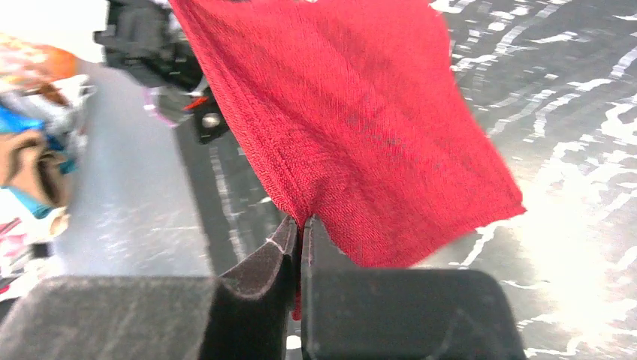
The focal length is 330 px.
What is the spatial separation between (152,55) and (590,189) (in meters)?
0.436

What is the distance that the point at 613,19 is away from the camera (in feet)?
0.876

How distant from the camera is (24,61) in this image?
1.820 feet

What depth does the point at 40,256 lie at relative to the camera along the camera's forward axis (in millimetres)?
615

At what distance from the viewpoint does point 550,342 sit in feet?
0.866

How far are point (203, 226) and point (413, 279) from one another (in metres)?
0.445

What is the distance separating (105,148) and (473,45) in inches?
23.03

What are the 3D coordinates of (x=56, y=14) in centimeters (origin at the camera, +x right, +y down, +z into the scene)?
(-25.0, -16.1, 30.7)

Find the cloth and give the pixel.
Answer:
(354,127)

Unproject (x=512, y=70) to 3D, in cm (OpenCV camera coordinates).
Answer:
(17.7, -10.4, 29.6)

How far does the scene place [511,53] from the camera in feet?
0.975

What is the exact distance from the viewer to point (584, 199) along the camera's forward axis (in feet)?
0.865

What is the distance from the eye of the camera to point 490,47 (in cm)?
30.6

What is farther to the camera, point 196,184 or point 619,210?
point 196,184

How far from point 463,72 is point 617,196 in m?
0.164

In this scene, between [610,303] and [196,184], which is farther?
[196,184]

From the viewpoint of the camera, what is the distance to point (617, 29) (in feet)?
0.869

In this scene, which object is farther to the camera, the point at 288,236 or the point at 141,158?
the point at 141,158
